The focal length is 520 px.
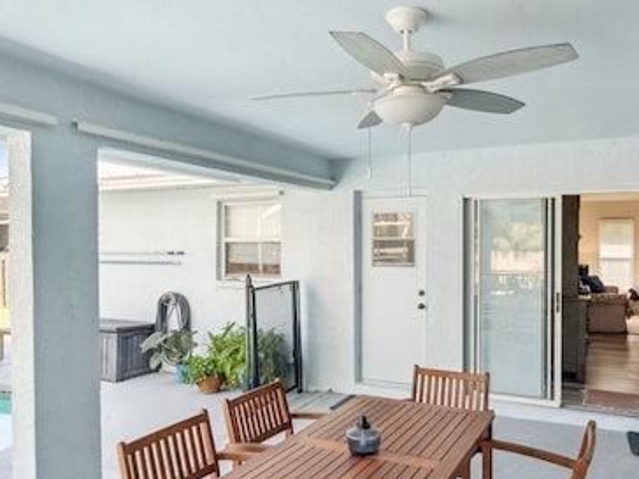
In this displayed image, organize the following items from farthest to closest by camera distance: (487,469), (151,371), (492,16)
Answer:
(151,371), (487,469), (492,16)

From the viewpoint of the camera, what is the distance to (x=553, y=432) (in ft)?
14.1

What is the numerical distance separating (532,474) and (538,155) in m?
2.80

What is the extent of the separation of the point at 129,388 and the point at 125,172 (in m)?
2.67

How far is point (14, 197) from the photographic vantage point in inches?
110

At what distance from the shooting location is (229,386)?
6029 millimetres

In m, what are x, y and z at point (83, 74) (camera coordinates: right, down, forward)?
(-1.25, -0.88, 2.91)

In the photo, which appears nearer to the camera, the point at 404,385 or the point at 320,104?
the point at 320,104

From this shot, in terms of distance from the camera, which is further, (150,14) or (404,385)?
(404,385)

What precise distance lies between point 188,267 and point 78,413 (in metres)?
4.17

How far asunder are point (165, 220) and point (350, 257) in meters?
2.89

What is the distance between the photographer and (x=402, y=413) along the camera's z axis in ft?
9.02

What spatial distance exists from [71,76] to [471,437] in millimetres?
2786

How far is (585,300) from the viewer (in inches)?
233

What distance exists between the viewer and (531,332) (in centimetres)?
484

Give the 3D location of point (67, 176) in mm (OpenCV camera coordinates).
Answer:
(-1361, -339, 2944)

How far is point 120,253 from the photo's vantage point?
7.59 m

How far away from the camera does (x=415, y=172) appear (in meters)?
5.32

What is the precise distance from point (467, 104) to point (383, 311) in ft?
12.2

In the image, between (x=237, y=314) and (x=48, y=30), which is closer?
(x=48, y=30)

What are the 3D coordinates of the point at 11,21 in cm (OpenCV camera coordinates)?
(-125, -89, 226)

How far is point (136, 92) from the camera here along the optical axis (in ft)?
10.6

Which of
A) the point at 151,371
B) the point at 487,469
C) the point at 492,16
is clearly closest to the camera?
the point at 492,16
